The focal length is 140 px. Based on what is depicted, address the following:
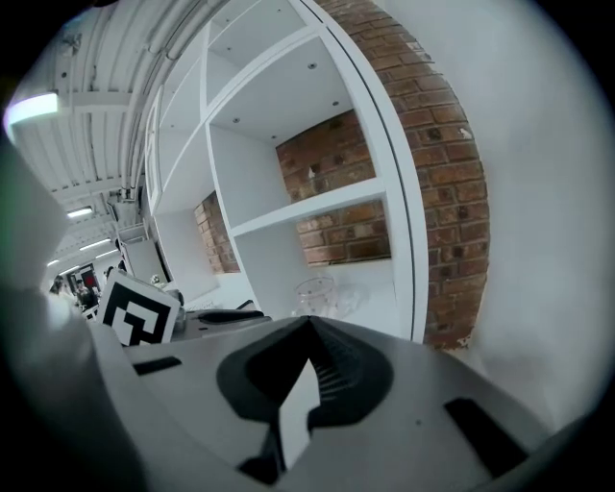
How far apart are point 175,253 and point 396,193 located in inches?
39.01

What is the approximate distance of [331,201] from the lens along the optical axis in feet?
0.52

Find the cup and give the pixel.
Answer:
(317, 295)

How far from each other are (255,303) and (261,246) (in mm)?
123

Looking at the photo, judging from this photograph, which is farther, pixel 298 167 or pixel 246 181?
pixel 298 167

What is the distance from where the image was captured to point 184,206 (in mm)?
653

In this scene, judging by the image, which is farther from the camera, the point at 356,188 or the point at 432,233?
the point at 432,233

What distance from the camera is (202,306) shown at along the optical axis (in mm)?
489

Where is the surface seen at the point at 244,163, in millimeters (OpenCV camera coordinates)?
(-150, -189, 292)

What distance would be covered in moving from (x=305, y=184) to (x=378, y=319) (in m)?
0.46

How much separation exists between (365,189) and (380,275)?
31.8 cm

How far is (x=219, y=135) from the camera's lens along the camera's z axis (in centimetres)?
23.5

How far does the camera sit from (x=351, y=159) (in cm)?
40.0

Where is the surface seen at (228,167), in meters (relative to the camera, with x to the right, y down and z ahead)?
(-0.167, -0.160, 0.254)

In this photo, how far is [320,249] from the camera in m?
0.54

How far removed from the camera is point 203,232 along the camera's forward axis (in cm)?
90.4

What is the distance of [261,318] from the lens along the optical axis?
0.583 feet

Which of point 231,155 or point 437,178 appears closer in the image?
point 231,155
